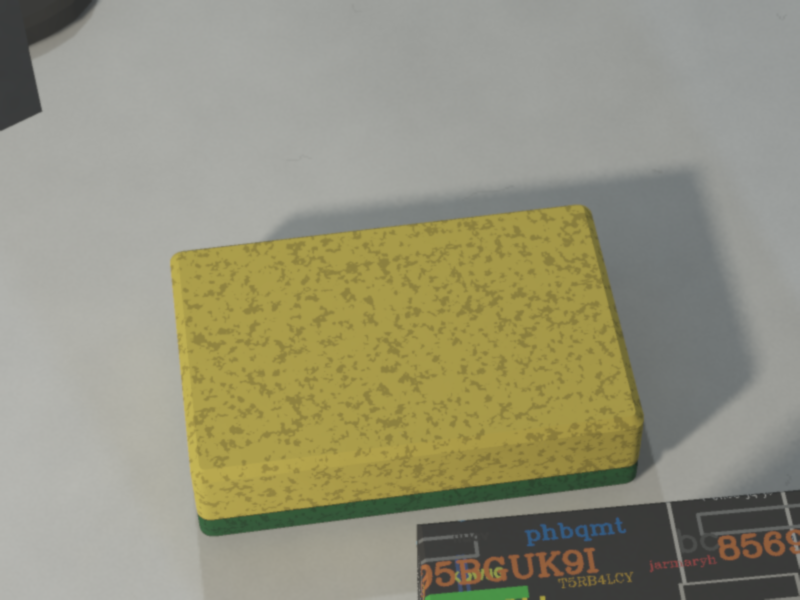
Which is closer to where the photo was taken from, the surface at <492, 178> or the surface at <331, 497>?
It looks like the surface at <331, 497> is nearer.
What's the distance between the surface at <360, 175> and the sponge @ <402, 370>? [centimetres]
The distance is about 8.1 cm.
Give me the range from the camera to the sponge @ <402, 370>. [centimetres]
That's 45.3 cm.
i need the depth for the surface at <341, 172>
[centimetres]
Estimated at 52.0 cm.
